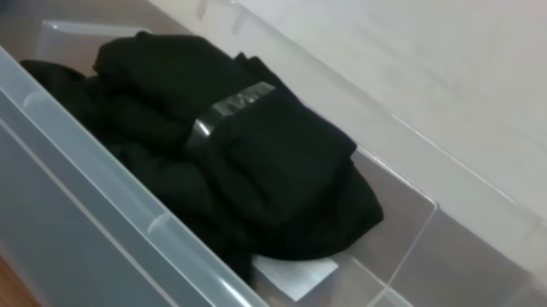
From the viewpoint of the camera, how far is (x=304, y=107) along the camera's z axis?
379mm

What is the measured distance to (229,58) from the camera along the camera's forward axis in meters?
0.385

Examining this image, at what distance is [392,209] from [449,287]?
8.1cm

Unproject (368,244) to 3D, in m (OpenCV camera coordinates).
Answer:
(0.086, 0.081, 0.413)

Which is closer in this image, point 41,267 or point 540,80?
point 41,267

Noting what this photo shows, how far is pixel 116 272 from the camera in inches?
8.26

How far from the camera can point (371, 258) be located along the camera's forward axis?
41.4cm

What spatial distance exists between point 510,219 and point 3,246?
34.3 cm

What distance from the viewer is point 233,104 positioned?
337mm

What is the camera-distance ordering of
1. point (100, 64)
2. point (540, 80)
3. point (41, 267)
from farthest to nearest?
point (540, 80)
point (100, 64)
point (41, 267)

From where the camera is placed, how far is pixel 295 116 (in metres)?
0.365

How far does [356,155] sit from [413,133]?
0.168 ft

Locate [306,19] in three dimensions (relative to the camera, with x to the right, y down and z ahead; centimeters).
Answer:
(4.9, -19.1, 67.9)

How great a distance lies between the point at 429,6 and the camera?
59.4 cm

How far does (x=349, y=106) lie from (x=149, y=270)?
0.264 metres

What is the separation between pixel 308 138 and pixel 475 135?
34.0cm

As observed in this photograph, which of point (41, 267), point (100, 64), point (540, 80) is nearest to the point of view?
point (41, 267)

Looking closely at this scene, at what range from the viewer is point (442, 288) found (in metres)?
0.381

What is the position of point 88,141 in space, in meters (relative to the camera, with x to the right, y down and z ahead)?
(-0.074, -0.005, 0.200)

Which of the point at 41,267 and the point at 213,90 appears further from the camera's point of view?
the point at 213,90

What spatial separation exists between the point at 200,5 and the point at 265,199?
0.231 m

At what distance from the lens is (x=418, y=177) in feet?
1.241

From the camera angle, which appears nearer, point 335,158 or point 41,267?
point 41,267
